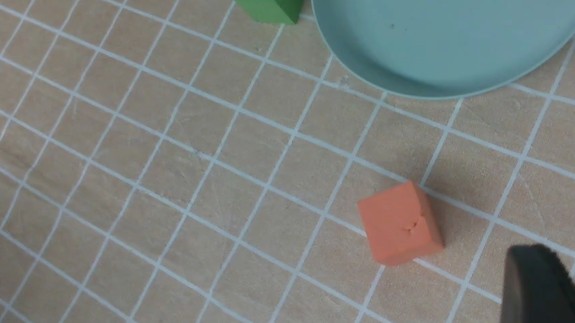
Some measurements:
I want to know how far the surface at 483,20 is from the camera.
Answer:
approx. 0.370 m
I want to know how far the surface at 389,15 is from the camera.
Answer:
approx. 0.400 m
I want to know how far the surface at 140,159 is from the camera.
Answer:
approx. 0.459 m
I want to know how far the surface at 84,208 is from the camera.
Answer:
approx. 0.469 m
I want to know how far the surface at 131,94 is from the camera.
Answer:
approx. 0.480 m
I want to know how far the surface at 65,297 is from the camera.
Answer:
approx. 0.454 m
